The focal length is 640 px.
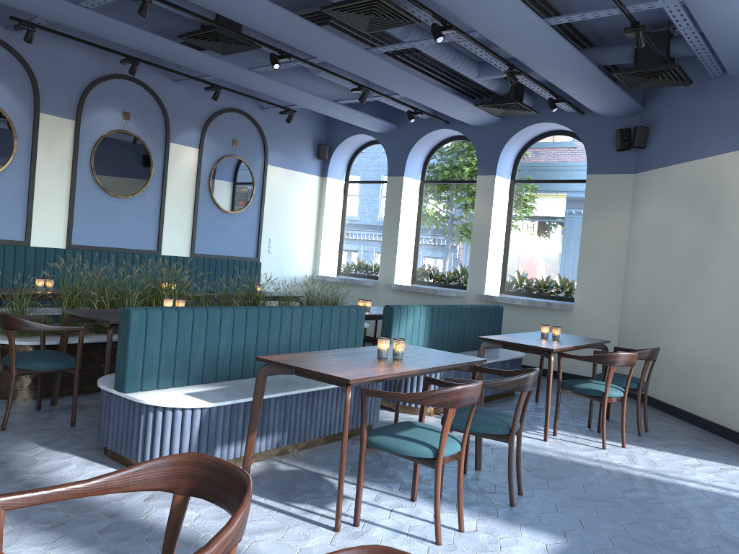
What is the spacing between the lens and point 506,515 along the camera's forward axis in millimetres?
3569

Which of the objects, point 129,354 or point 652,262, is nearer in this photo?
point 129,354

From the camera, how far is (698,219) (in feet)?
21.5

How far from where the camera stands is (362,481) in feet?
10.6

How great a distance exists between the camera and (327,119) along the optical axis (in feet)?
36.2

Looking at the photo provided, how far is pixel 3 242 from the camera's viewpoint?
7095mm

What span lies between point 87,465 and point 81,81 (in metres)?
5.48

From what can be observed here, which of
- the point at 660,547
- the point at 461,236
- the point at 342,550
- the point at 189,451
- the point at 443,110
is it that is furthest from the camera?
the point at 461,236

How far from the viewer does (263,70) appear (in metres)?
7.65

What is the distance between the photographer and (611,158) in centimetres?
805

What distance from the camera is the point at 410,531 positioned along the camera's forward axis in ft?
10.6

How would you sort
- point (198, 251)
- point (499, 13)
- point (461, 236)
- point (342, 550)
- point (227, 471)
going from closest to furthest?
point (342, 550), point (227, 471), point (499, 13), point (198, 251), point (461, 236)

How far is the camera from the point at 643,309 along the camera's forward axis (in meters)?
7.43

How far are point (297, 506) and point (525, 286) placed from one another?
6464 millimetres

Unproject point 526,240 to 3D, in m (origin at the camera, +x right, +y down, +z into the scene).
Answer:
(2.27, -0.53, 9.25)

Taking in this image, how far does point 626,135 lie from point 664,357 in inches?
108

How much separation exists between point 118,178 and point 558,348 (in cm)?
580

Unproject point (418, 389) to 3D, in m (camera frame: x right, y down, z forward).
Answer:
(0.43, 1.00, 5.67)

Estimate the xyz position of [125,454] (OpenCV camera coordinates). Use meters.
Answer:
(-1.43, 1.04, 3.75)

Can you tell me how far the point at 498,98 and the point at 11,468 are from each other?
6786 mm

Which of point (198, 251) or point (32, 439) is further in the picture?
point (198, 251)

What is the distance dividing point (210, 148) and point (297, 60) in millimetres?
2671
